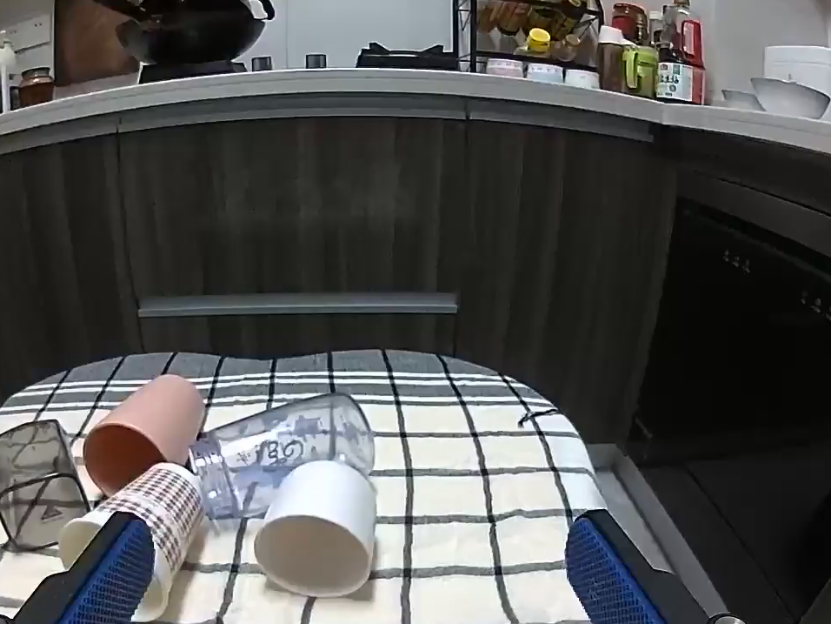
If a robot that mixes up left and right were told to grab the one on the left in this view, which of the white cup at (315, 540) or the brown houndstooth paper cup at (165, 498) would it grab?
The white cup.
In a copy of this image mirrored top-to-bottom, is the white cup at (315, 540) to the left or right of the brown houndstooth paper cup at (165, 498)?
Right.
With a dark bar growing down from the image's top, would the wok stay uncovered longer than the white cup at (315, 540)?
No.
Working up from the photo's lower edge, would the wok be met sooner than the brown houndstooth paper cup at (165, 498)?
No.
